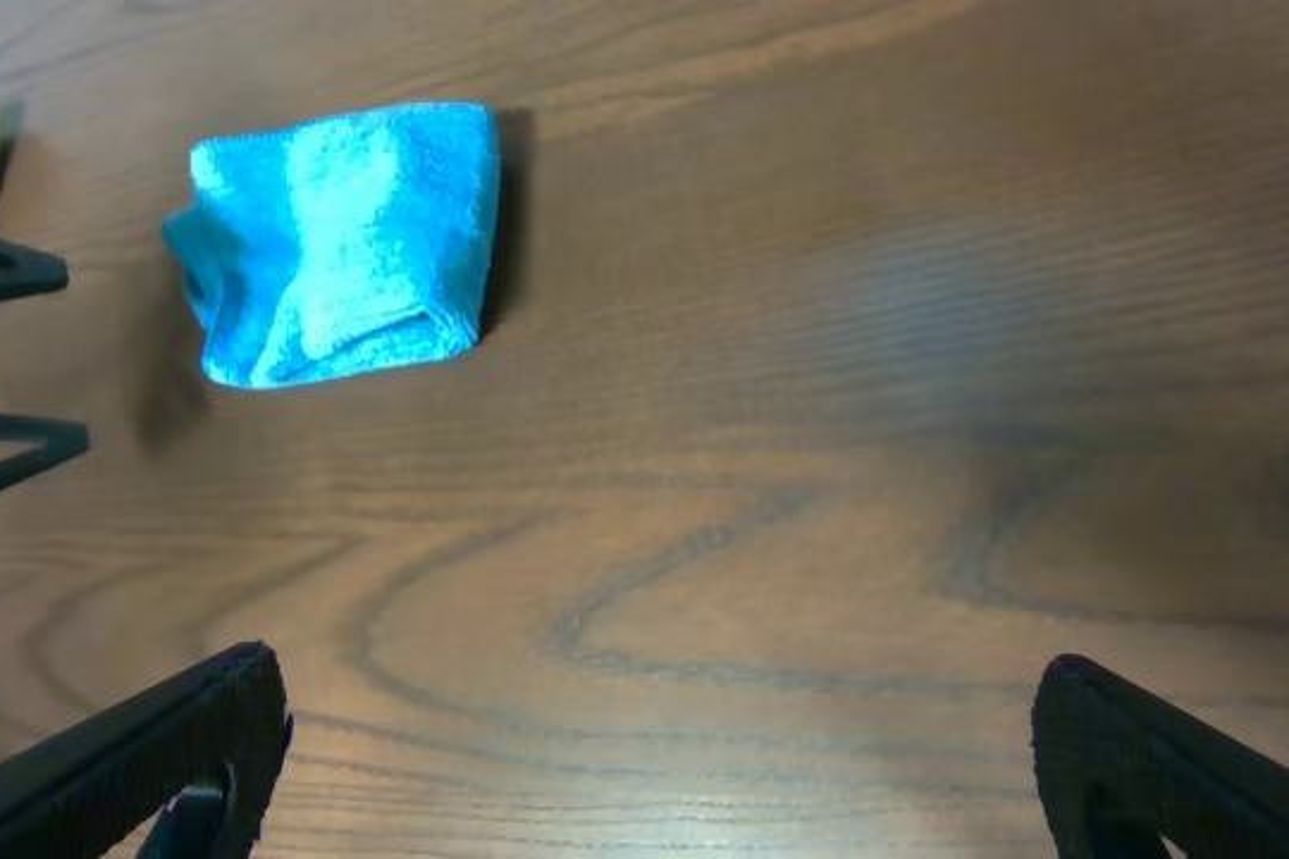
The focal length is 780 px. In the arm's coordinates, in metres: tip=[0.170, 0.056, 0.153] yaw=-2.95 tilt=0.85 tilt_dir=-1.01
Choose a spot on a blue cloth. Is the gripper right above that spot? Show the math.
Blue cloth: at (332, 237)
Where the gripper would land: (858, 708)
Error right in the image ≈ -0.201 m
Error up in the image ≈ 0.191 m
Image right, in the arm's axes = (cos(yaw), sin(yaw)) = (cos(-2.95), sin(-2.95)) = (-0.982, -0.190)
Image up, in the arm's axes = (-sin(yaw), cos(yaw)) = (0.190, -0.982)
Move = error right · image right + error up · image up = -0.201 · (-0.982, -0.190) + 0.191 · (0.190, -0.982) = (0.234, -0.149) m
Target = tip + move = (0.170, 0.056) + (0.234, -0.149) = (0.404, -0.093) m
Distance to move = √(0.234² + (-0.149)²) = 0.277 m
Lined up (within 0.02 m)? 0.277 ≥ 0.02, so no
